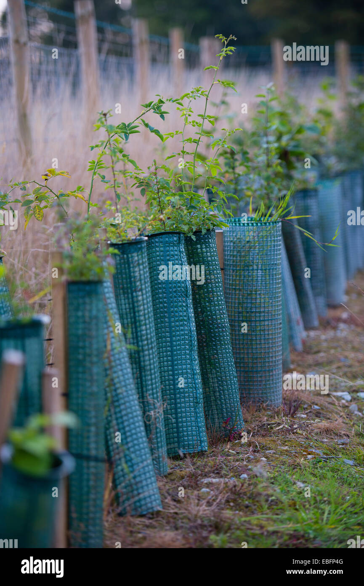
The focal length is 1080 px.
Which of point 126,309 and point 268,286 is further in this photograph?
point 268,286

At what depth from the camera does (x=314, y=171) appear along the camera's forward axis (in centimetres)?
1159

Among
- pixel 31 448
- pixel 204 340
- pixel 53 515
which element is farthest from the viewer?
pixel 204 340

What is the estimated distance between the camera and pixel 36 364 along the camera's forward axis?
346 cm

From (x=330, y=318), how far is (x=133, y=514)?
20.2 feet

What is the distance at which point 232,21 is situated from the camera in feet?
138

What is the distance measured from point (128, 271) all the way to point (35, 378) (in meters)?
1.18

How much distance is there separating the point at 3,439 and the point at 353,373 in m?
4.96

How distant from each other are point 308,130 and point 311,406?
440cm

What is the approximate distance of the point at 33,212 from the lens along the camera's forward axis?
18.1 ft

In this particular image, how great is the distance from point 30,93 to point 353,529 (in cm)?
533

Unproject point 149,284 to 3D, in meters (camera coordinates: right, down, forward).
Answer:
(-0.14, -0.04, 4.68)

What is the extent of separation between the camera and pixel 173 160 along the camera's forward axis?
10.3m

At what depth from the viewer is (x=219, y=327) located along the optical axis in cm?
555

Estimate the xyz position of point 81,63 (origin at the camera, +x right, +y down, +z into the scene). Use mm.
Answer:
(-1030, -2338, 11000)

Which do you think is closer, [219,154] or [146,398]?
[146,398]

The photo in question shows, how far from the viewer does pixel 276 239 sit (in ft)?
20.1

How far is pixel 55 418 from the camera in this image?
2.62m

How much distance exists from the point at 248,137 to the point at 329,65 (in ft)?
90.3

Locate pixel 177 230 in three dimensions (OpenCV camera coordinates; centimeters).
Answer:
(-2, -31, 528)

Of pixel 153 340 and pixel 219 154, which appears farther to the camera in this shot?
pixel 219 154

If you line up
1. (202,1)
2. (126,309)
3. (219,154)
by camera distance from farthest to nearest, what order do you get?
(202,1) > (219,154) > (126,309)

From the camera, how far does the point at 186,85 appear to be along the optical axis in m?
15.8
